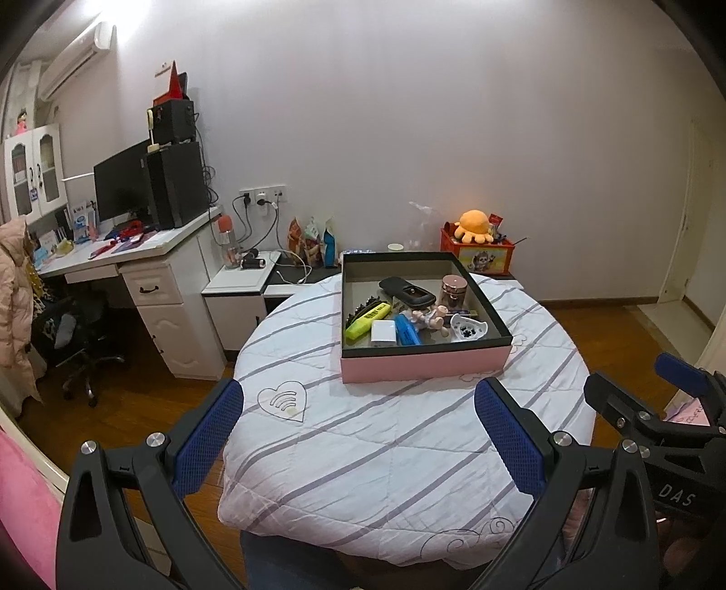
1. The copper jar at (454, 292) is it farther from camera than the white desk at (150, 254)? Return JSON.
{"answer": false}
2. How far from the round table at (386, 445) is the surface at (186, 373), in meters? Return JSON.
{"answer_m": 1.333}
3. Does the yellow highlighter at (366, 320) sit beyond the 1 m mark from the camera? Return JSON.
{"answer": false}
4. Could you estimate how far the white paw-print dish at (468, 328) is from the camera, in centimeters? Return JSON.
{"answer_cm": 39.5}
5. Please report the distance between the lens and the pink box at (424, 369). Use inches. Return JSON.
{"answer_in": 13.8}
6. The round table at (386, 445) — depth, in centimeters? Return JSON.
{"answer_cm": 28.0}
